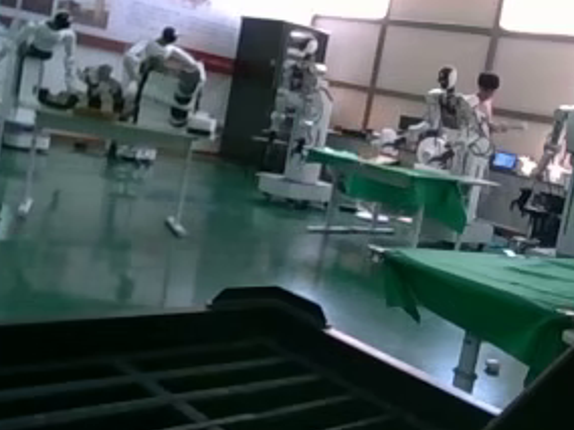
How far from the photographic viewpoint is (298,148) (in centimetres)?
680.8

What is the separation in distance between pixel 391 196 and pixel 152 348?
5.206 metres

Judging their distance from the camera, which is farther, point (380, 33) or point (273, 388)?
point (380, 33)

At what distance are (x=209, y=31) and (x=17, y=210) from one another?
12.440 ft

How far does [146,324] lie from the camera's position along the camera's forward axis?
1.970 feet

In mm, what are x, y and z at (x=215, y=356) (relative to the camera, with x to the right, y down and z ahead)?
(-51, 105, 608)

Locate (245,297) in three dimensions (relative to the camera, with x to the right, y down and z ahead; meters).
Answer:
(-0.032, 0.068, 0.672)

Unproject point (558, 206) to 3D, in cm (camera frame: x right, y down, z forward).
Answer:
(213.1, -6.2, 599.9)

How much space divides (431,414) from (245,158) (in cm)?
732.7

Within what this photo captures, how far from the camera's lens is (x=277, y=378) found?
1.917ft

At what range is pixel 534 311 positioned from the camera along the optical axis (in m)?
1.613

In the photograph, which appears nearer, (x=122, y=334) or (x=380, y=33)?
(x=122, y=334)

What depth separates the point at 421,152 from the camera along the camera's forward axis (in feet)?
20.192

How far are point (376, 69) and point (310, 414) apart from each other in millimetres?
7905

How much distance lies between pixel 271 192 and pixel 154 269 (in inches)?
104.39

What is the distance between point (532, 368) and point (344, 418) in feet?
3.881

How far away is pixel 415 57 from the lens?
7.966m

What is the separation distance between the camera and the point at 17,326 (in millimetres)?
544

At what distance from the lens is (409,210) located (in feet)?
18.641

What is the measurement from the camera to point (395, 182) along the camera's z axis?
5.636 m
